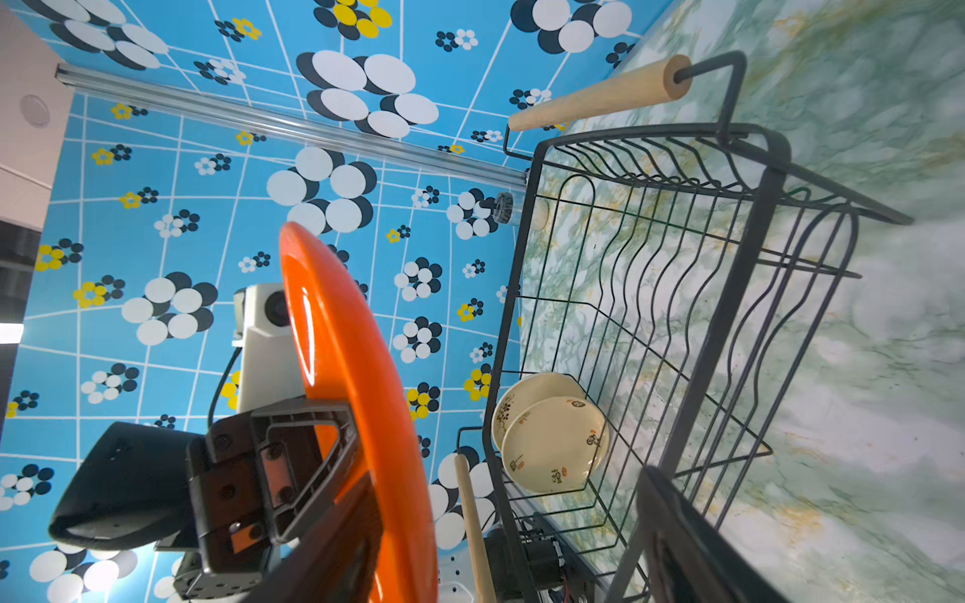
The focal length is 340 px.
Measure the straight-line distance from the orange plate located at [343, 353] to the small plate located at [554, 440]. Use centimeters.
45.2 centimeters
